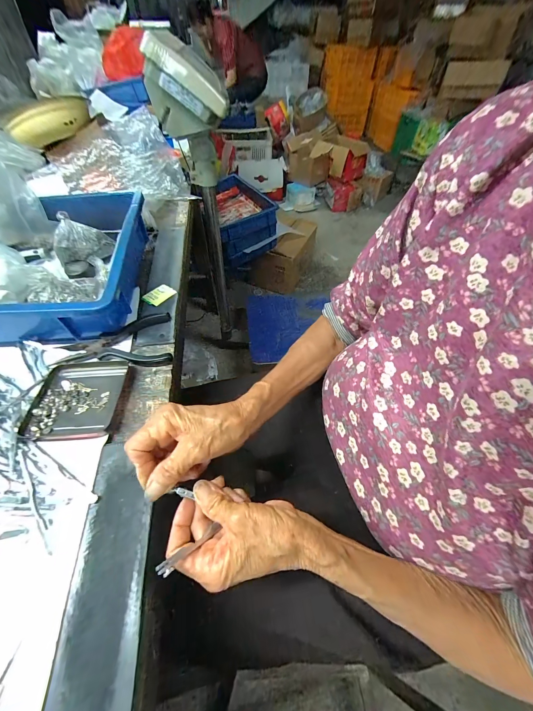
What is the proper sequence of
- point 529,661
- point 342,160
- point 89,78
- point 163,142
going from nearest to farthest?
point 529,661, point 163,142, point 89,78, point 342,160

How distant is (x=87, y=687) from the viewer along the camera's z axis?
17.4 centimetres

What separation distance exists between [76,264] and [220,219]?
991 millimetres

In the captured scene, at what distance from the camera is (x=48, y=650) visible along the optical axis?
187 millimetres

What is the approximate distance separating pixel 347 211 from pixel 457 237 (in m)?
2.396

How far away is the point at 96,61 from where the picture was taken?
1.643 m

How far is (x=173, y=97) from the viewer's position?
0.540 meters

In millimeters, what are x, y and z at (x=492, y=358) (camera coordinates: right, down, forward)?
(131, 2, 157)

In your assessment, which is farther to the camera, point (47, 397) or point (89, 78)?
point (89, 78)

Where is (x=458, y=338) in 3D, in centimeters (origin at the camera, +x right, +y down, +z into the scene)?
(13.4, -1.2, 18.9)

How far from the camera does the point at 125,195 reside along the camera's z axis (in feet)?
1.641

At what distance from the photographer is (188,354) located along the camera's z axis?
1187mm

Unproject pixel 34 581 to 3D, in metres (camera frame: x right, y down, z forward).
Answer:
(-0.185, 0.181, 0.217)

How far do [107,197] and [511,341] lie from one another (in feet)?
2.035

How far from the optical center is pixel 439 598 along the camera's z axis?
0.680 ft

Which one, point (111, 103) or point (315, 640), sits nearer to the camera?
point (315, 640)

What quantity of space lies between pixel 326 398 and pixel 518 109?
0.260 meters

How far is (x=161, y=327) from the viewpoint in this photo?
1.295 feet

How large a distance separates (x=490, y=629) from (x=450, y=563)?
4.5cm

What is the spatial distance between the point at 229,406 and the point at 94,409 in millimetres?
175

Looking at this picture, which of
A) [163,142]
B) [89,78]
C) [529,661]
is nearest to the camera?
[529,661]

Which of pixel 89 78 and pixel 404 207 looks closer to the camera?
pixel 404 207

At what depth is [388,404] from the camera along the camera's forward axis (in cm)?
24.3
